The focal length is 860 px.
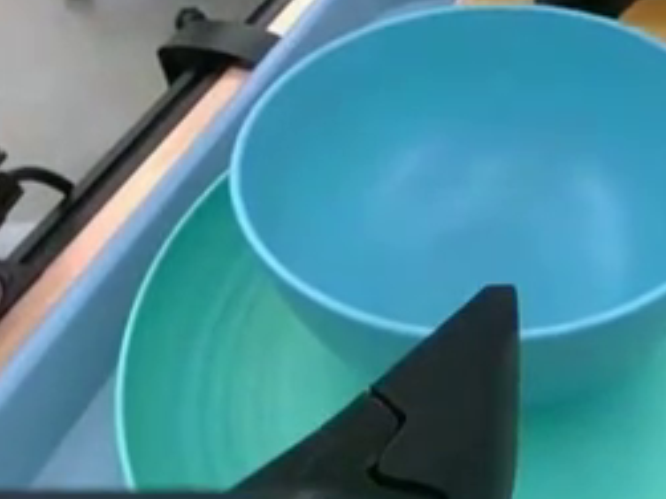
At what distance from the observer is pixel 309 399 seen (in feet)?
0.868

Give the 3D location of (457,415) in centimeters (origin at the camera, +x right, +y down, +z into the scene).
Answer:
(1.0, 1.3, 7.1)

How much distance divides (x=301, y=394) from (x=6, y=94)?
6.089ft

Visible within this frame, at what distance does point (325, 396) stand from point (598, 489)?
0.279 feet

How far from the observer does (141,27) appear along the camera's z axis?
2082 mm

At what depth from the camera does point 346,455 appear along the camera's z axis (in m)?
0.065

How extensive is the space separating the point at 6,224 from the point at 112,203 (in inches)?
1.64

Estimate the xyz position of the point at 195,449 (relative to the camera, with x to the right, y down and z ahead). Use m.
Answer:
(-0.036, 0.055, 0.254)

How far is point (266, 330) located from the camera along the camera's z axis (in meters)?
0.276

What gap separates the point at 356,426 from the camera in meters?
0.070

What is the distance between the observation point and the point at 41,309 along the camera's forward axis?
1.128 feet

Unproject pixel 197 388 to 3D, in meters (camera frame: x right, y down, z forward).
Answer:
(-0.037, 0.040, 0.266)

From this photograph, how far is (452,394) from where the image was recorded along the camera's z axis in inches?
2.93

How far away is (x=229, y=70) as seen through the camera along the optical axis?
0.438 metres

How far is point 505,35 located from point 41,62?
1.930 m

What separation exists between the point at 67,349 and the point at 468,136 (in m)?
0.147

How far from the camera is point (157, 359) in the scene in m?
0.266
